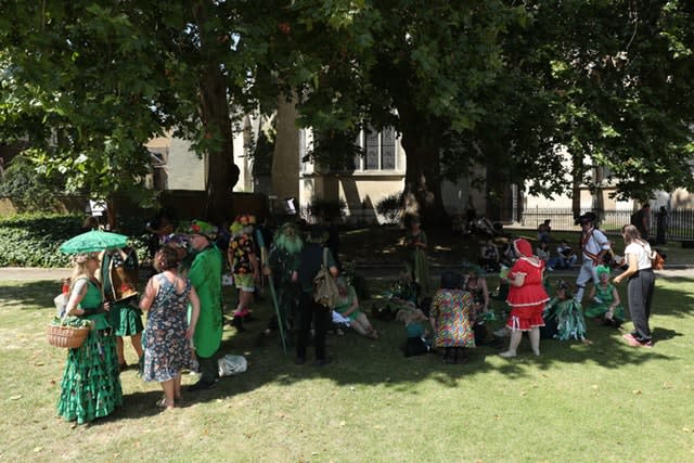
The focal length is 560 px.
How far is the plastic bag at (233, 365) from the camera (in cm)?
701.2
